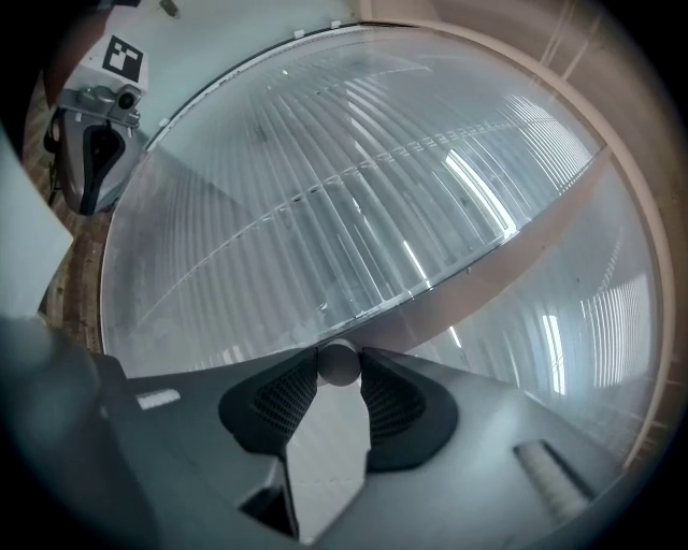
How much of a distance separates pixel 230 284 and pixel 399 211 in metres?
0.21

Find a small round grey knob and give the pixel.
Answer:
[338, 364]

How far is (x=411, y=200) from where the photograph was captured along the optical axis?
152 mm

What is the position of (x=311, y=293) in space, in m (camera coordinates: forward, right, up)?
(0.152, -0.029, -0.022)

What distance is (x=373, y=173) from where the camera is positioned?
0.17 meters

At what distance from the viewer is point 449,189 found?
0.14 meters

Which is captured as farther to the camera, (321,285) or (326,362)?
(321,285)

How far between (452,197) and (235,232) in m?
0.26

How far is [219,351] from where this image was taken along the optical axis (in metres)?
0.16

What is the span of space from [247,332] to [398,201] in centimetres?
21.2

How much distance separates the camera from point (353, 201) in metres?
0.16

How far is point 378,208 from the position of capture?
0.512 feet

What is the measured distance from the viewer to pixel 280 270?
16.5 cm

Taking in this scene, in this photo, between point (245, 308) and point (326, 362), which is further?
point (245, 308)

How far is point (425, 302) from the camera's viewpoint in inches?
4.46

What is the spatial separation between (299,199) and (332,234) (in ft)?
0.22

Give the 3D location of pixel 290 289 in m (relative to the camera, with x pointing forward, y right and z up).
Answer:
(0.158, -0.051, -0.019)
